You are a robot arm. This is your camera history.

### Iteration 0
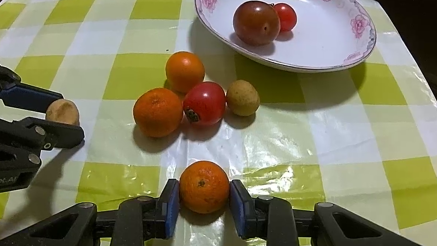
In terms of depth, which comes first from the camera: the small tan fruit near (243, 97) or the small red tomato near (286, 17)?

small tan fruit


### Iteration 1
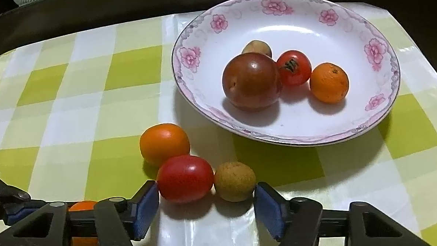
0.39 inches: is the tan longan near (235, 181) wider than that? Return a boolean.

True

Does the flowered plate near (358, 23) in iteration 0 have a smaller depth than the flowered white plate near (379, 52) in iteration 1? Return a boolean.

False


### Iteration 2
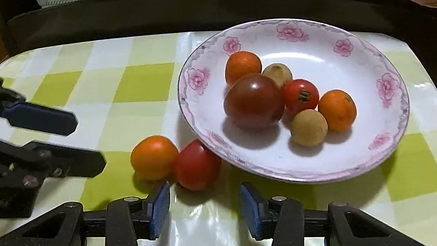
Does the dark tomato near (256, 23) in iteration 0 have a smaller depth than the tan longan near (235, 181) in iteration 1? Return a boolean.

False


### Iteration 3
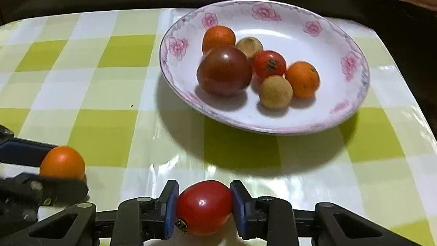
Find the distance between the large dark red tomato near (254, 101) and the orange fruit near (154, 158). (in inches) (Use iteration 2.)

2.9

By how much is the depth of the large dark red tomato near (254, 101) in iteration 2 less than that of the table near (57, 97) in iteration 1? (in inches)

2.8

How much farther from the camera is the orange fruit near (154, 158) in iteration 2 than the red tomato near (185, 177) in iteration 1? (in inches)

1.5

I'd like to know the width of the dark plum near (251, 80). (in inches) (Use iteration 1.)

1.6

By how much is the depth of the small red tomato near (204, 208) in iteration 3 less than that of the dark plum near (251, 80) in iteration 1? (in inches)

2.1

